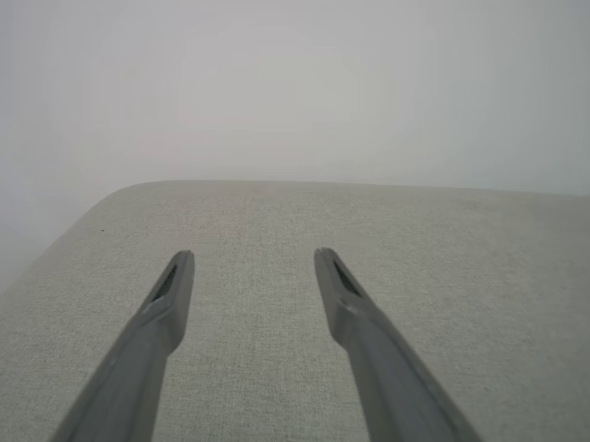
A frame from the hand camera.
Of pixel (92, 301) and pixel (360, 208), the camera is closer to pixel (92, 301).
Pixel (19, 126) sits 53.6 cm from the camera.
Pixel (255, 417) is at a depth of 19.7 cm.
Of the two, pixel (213, 66) and pixel (523, 256), the one nearest the camera is pixel (523, 256).
distance from pixel (360, 208) to pixel (19, 126) is roughly 68.6 cm
